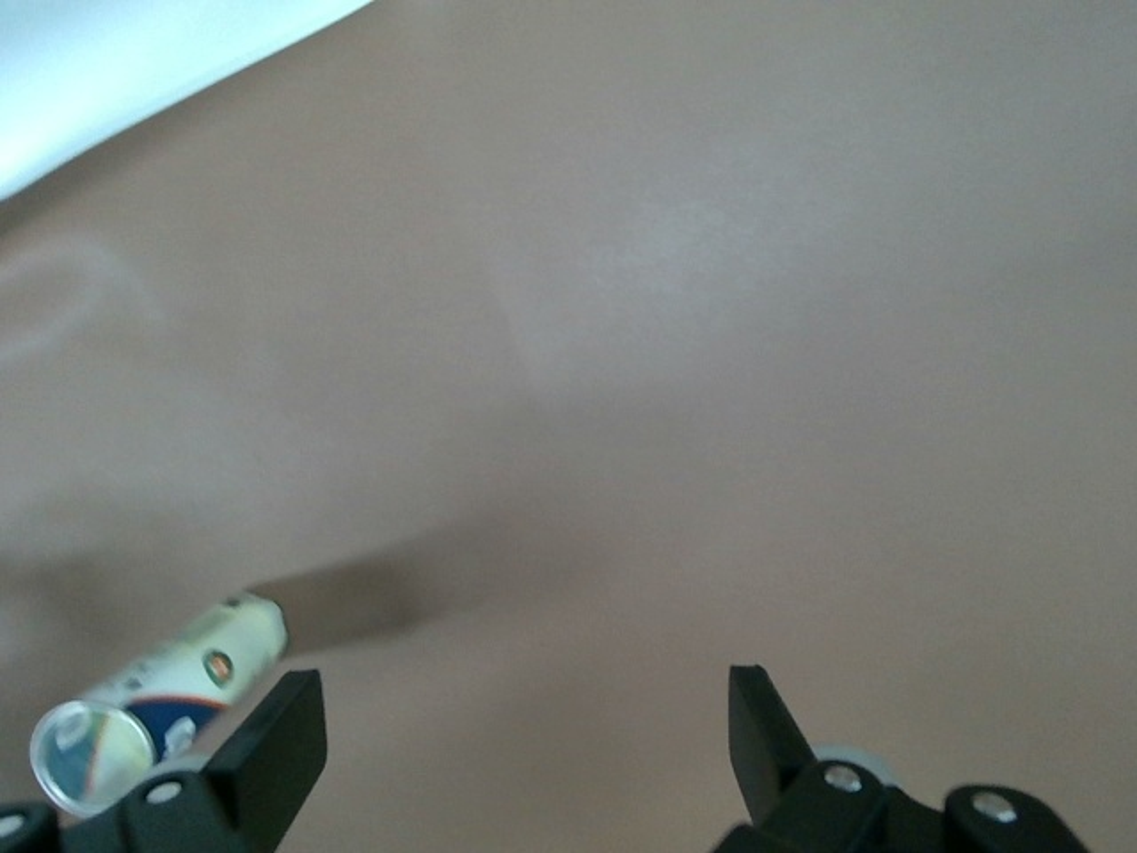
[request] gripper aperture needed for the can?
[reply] 0.07 metres
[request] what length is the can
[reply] 0.21 metres
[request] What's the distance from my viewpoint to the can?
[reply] 0.46 metres
